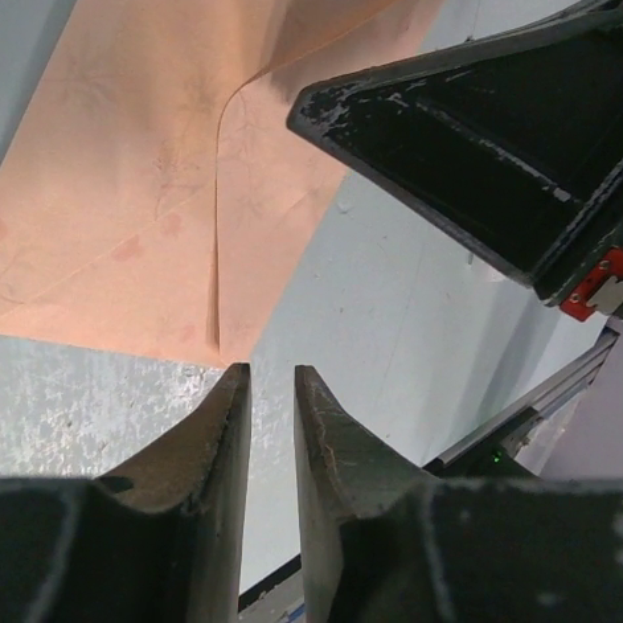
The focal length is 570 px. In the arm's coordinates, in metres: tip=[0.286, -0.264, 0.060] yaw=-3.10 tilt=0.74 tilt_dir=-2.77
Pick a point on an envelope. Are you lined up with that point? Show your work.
Envelope: at (162, 193)
Spot straight below the gripper: (168, 295)
Offset right in the image ≈ 0.002 m
Offset up in the image ≈ 0.035 m
Image right, in the arm's axes = (cos(yaw), sin(yaw)) = (cos(-3.10), sin(-3.10)) = (-0.999, -0.042)
Image up, in the arm's axes = (-sin(yaw), cos(yaw)) = (0.042, -0.999)
Move = offset right × image right + offset up × image up = 0.002 × (-0.999, -0.042) + 0.035 × (0.042, -0.999) = (-0.001, -0.035) m
Goal = tip + move = (0.286, -0.264) + (-0.001, -0.035) = (0.285, -0.299) m
Distance to move = √((-0.001)² + (-0.035)²) = 0.035 m
Lined up (within 0.02 m)? 0.035 ≥ 0.02, so no
